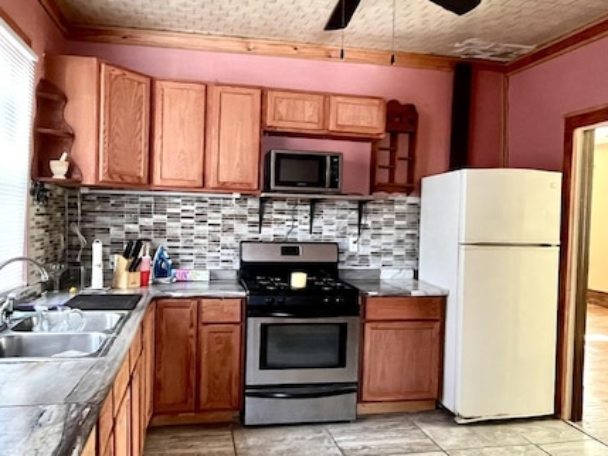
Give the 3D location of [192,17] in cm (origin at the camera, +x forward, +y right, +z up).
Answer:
(337, -75, 140)

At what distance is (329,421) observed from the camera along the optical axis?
327 centimetres

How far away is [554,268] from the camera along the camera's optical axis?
11.1 ft

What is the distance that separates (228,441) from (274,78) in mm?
2536

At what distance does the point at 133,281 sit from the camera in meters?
3.30

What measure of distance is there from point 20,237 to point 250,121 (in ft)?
5.18

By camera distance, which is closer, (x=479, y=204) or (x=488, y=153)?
(x=479, y=204)

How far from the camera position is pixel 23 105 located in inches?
107

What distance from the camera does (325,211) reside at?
3909 mm

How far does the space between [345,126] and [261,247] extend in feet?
3.47

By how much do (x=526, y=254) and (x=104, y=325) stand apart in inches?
103

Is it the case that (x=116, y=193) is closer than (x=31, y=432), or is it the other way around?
(x=31, y=432)

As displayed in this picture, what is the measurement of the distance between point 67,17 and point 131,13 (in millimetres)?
468

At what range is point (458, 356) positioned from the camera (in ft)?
10.9

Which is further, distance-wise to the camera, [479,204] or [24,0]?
[479,204]

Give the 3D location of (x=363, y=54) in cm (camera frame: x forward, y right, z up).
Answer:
(391, 46, 134)

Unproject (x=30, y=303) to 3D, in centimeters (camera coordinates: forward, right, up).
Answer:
(255, -139, -39)

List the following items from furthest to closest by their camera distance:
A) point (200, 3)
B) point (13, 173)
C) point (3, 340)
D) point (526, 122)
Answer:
point (526, 122) → point (200, 3) → point (13, 173) → point (3, 340)

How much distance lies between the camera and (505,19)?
327 centimetres

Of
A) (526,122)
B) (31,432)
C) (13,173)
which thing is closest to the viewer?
(31,432)

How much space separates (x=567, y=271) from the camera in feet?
11.5

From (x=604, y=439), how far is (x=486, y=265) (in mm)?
1295

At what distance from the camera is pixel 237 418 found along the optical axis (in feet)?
10.7
